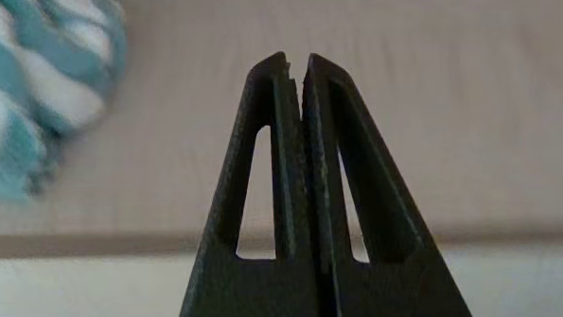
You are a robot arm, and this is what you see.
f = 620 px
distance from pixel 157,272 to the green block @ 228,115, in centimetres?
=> I don't see a green block.
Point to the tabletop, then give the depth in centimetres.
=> 392,61, 49 cm
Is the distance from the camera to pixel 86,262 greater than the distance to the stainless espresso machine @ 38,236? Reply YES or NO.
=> I don't see any stainless espresso machine in this image.
